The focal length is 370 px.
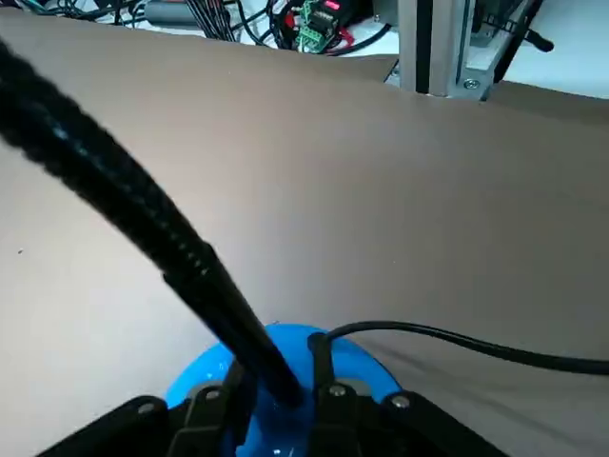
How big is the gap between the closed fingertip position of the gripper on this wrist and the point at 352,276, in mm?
74

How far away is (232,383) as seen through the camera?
0.382ft

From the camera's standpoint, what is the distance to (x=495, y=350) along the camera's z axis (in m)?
0.172

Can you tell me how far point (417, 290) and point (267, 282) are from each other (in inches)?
3.43

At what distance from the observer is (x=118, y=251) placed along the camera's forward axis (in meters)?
0.267

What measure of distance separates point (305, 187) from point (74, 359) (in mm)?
183

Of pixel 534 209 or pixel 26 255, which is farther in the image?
pixel 26 255

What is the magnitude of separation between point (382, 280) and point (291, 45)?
293 millimetres

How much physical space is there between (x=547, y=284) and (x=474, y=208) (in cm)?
5.8

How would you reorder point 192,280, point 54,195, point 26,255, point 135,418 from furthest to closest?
point 54,195, point 26,255, point 135,418, point 192,280

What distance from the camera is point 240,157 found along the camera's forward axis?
0.963 feet

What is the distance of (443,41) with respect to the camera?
0.240 m

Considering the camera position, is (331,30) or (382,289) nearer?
(382,289)

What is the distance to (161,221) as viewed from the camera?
2.39 inches

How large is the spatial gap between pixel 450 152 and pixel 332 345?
0.156 meters

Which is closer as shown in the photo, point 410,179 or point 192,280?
point 192,280

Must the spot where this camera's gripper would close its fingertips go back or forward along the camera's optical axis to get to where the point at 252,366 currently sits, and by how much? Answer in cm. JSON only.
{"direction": "back", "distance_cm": 5.2}

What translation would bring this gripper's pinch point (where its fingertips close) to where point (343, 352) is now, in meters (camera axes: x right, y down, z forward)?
(0.025, 0.001, 0.010)

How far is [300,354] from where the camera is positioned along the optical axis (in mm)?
163

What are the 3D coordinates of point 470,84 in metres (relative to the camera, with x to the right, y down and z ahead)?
(0.123, -0.109, 0.273)

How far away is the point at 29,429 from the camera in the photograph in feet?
0.676

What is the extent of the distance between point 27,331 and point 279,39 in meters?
0.348

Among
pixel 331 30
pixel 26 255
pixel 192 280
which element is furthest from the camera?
pixel 331 30

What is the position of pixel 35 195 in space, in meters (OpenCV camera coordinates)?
(-0.243, -0.031, 0.328)

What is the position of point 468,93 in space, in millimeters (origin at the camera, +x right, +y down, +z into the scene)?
(120, -100, 270)

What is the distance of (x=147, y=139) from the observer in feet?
1.104

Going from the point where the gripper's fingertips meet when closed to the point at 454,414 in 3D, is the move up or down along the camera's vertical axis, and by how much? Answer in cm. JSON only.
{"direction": "down", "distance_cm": 2.8}
